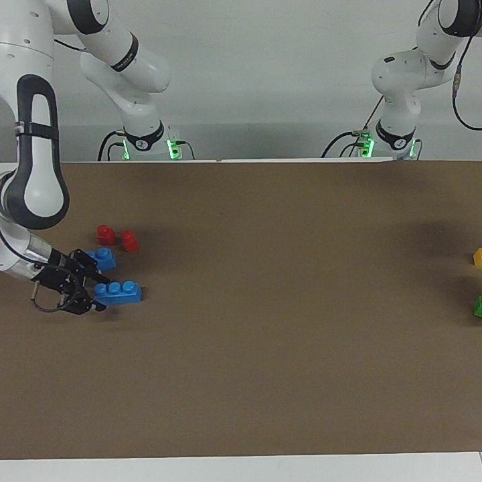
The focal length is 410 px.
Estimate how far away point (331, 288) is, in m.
0.997
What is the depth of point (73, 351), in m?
0.896
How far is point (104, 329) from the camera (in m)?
0.923
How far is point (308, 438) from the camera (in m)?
0.800
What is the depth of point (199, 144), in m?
1.983
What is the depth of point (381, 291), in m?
0.995
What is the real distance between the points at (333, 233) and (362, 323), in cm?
26.0
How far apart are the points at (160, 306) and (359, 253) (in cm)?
51.0
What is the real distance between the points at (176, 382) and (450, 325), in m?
0.624
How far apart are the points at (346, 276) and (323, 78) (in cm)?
105.1
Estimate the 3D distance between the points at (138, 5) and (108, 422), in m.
1.367
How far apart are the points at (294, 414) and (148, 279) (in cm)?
46.5
